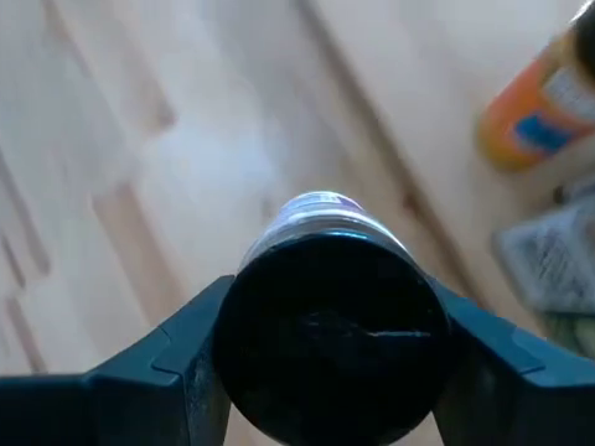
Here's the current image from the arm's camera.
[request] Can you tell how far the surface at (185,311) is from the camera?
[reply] Approximately 8.2 centimeters.
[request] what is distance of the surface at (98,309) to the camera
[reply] Approximately 27.7 centimeters.
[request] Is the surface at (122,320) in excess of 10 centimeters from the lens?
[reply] Yep.
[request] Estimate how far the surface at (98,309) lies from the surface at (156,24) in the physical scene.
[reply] Approximately 22.1 centimeters.
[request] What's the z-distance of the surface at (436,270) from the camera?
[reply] Approximately 27.7 centimeters.
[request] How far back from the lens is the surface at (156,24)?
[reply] Approximately 31.2 centimeters.
